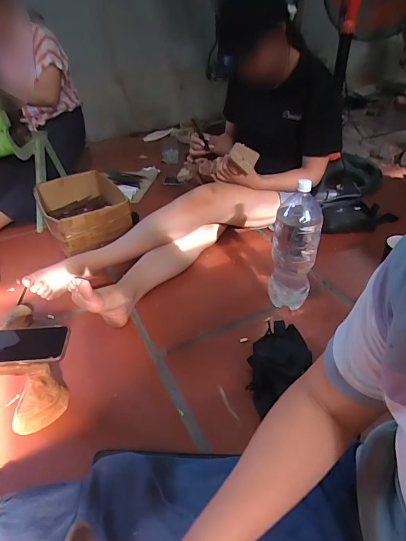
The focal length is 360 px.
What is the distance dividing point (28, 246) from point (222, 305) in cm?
68.1

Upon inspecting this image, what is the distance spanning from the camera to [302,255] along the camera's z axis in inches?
33.19

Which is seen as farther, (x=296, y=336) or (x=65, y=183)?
(x=65, y=183)

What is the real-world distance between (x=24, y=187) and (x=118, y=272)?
50.9 cm

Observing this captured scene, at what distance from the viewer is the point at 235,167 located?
1000 mm

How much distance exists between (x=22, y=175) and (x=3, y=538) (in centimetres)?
108.1

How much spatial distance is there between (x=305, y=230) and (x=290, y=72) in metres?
0.606

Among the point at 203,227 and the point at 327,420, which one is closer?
the point at 327,420

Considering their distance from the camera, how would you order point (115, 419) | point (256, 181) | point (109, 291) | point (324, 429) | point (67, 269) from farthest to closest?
point (256, 181)
point (67, 269)
point (109, 291)
point (115, 419)
point (324, 429)

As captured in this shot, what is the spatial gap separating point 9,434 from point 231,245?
2.508 ft

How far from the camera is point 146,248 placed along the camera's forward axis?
3.310ft

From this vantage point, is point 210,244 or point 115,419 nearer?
point 115,419

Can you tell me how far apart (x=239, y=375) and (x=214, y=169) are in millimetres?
613

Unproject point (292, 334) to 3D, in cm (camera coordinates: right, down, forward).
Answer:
(18.7, 13.3, 75.2)

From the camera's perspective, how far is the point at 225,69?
35.90 inches

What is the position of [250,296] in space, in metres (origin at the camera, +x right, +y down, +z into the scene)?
(0.135, 0.073, 1.020)

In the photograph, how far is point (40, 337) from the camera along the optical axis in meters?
0.636

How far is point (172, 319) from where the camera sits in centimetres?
96.8

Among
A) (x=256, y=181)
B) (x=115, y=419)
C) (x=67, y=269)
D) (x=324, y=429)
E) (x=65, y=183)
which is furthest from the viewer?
(x=65, y=183)

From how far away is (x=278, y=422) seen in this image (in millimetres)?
366

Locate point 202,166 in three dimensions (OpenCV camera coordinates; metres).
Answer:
(-0.001, -0.325, 1.129)

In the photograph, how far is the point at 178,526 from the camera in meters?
0.431

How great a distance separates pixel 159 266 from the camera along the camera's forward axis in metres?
1.013
